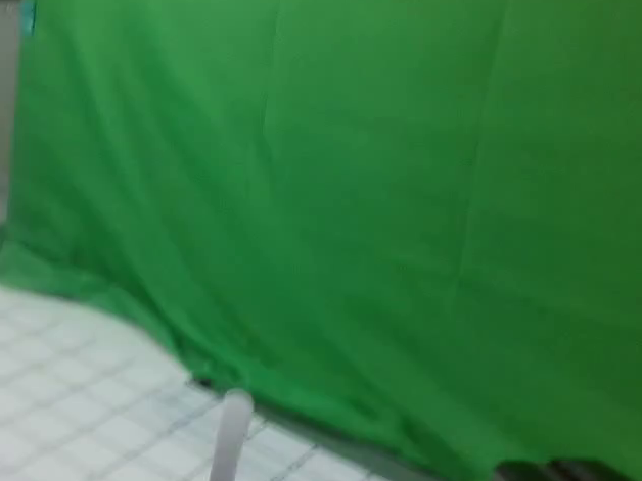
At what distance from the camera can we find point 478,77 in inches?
26.76

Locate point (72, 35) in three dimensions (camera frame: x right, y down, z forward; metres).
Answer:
(-0.239, -0.199, 0.886)

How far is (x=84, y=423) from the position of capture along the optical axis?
706mm

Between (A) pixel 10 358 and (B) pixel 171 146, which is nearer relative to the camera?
(A) pixel 10 358

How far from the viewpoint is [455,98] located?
69.1cm

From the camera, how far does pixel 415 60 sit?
70.4 cm

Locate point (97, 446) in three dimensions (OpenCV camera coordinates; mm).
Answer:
(-168, 156, 679)

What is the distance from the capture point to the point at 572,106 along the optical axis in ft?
2.128

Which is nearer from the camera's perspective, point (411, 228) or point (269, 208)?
point (411, 228)

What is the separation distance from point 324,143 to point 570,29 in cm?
20.3

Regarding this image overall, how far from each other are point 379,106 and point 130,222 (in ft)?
0.937

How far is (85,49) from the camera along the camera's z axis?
0.877 meters

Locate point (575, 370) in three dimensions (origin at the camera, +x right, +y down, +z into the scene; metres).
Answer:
(0.176, 0.092, 0.672)

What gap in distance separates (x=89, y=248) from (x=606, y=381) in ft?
1.653

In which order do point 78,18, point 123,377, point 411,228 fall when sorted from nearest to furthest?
point 411,228 → point 123,377 → point 78,18

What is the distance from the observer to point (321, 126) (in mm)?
753

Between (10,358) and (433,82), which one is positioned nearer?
(433,82)

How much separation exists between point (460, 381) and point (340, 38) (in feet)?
0.919

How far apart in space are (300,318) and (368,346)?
6.6 cm

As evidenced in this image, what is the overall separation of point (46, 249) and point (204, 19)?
0.298m

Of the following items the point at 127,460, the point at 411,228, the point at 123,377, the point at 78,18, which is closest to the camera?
the point at 127,460

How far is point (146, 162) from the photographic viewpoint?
2.803 feet

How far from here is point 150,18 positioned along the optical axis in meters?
0.830
